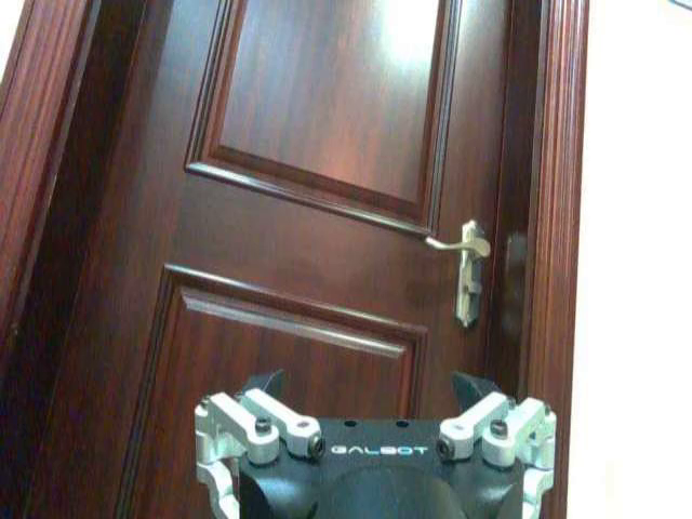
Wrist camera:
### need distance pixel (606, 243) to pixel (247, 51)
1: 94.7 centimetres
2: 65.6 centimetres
2

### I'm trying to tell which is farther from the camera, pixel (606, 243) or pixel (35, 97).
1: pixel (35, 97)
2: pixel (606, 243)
2

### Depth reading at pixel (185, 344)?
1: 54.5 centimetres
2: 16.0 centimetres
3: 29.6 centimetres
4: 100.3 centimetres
1

